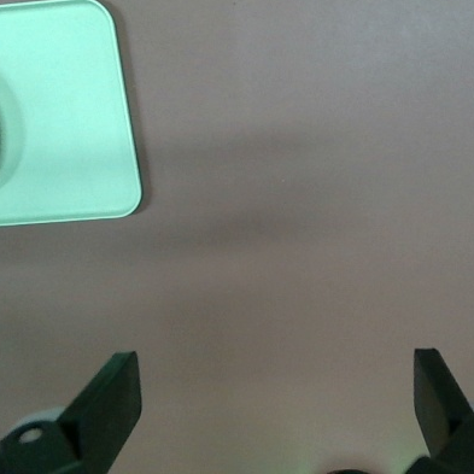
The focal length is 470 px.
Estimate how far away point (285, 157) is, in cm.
57.8
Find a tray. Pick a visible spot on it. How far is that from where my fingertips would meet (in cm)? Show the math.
Where the fingertips would meet: at (277, 356), depth ≈ 16.4 cm
Tray: at (44, 58), depth ≈ 55.7 cm
Forward = object depth - fingertip depth = 55.7 - 16.4 = 39.3 cm
Right of the fingertips ≈ -30.7 cm
Down from the fingertips ≈ -21.4 cm
Straight-line distance = sqrt(forward^2 + right^2 + down^2) = sqrt(39.3^2 + (-30.7)^2 + (-21.4)^2) = 54.3 cm
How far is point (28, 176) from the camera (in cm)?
59.1
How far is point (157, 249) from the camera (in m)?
0.61
